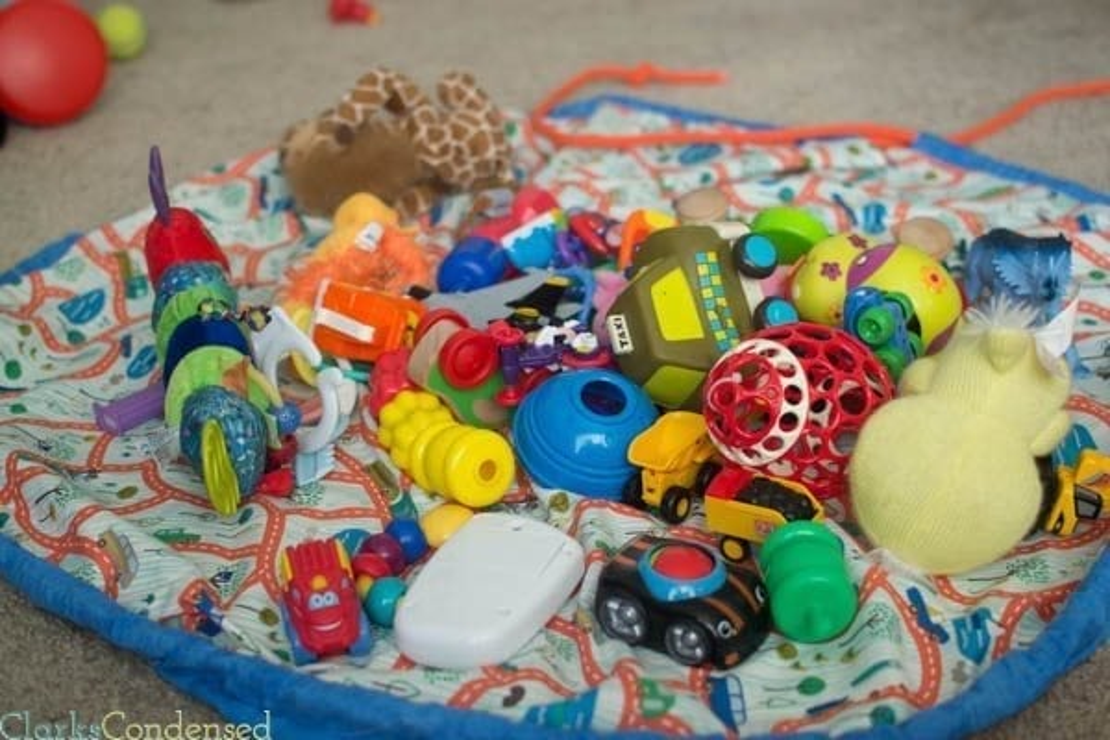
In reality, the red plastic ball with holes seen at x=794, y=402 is 4.5 inches wide.
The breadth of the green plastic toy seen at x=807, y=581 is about 1.8 inches.
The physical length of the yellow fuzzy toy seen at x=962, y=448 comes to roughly 6.2 inches.
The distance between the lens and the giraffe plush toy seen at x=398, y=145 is 61.2 inches.
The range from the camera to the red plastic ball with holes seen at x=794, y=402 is 45.7 inches.
